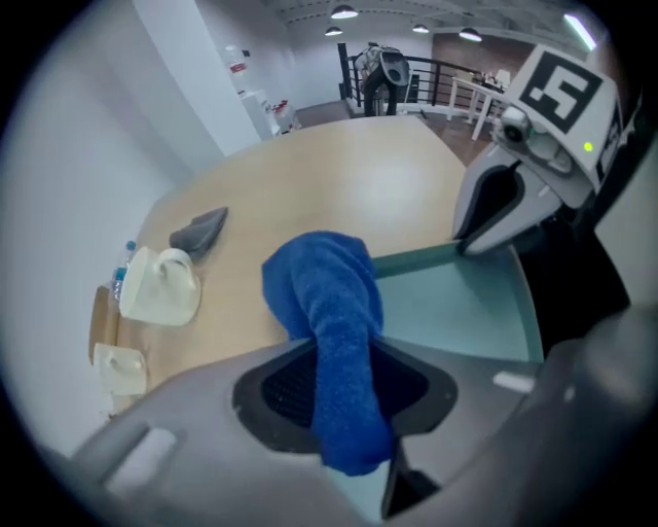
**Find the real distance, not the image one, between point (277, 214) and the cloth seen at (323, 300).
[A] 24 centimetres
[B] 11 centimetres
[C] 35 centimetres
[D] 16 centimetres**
D

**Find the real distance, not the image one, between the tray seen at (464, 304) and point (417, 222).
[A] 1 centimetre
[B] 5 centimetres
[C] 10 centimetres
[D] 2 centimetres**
C

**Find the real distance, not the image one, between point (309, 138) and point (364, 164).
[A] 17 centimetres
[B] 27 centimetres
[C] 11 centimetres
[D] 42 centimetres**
A

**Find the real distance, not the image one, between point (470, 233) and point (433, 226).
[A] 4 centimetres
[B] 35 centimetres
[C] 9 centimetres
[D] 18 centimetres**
A

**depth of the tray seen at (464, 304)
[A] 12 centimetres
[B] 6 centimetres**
A

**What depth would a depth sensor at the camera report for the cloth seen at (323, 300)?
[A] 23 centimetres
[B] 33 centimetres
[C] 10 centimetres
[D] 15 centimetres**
C

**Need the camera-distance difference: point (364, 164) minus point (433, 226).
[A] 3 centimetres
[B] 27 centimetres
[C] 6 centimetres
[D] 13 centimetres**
C

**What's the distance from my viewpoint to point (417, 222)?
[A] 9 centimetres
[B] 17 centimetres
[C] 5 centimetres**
B

